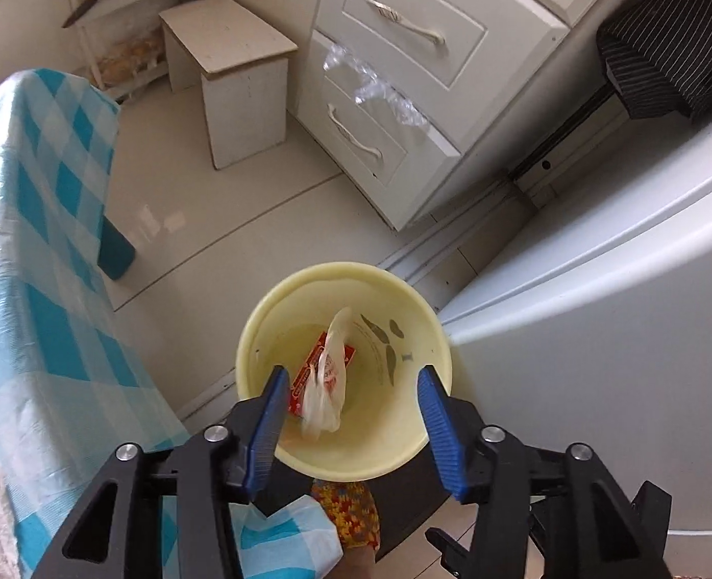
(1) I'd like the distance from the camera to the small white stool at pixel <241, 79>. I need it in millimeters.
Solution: about 422 mm
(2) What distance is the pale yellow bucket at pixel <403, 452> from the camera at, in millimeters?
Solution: about 286 mm
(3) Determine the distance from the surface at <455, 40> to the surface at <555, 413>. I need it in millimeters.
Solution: about 411 mm
